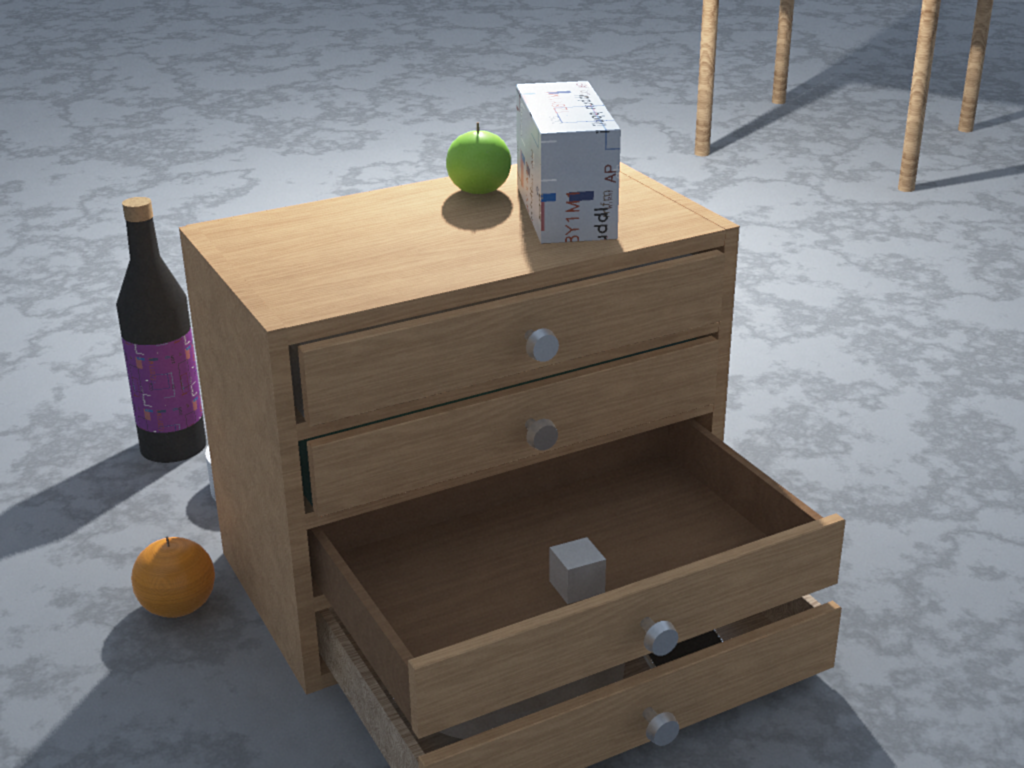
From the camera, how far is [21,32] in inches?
131.86

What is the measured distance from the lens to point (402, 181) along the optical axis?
7.725 feet

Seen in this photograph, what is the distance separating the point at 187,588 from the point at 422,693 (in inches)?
14.39

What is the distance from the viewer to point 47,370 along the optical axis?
1.734 m

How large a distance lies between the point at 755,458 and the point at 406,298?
0.604 m

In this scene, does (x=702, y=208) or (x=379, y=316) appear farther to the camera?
(x=702, y=208)

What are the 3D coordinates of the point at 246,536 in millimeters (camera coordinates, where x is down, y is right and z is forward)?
(142, -248, 1252)

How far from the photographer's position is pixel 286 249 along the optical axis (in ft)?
3.796

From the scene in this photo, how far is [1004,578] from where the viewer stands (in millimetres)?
1321

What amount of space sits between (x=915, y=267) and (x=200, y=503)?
112.8 centimetres

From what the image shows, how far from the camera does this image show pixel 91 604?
51.15 inches

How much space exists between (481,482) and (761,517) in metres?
0.257

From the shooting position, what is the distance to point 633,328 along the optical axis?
3.835 feet

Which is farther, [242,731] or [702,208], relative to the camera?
[702,208]

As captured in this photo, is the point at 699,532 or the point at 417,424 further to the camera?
the point at 699,532

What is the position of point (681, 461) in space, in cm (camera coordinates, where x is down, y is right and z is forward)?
(7.6, 16.6, 131.4)

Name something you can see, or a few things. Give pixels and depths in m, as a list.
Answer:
- block [577,570]: 1.113 m

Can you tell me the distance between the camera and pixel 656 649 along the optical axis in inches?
40.49
